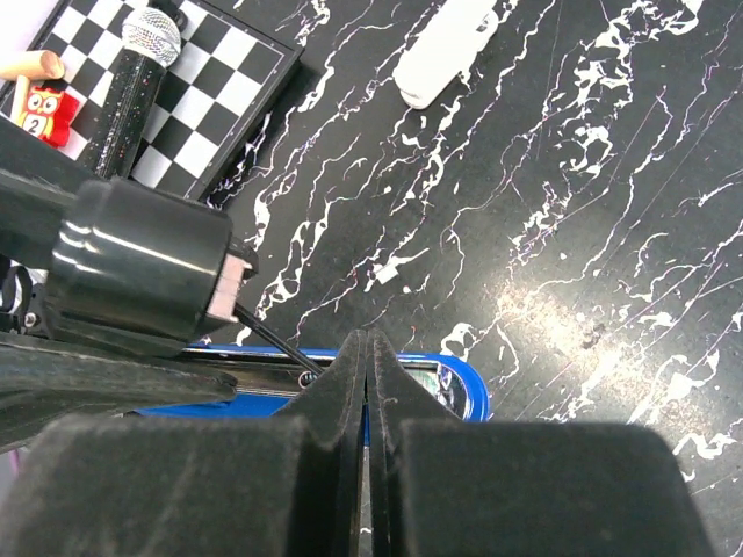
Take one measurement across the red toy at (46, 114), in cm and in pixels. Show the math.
Actual span ≈ 4.9 cm
Opposite edges: (25, 106), (68, 123)
Span in the image = √((68 - 25)² + (123 - 106)²) = 46 px
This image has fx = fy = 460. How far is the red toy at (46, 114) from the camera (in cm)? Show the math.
Depth = focal length · actual span / span in the image = 460 · 4.9 / 46 = 49.0 cm
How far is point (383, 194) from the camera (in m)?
0.401
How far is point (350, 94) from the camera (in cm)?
42.5
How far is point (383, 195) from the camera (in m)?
0.401
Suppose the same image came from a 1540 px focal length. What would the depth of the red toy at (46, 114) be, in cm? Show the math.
Depth = focal length · actual span / span in the image = 1540 · 4.9 / 46 = 164.0 cm
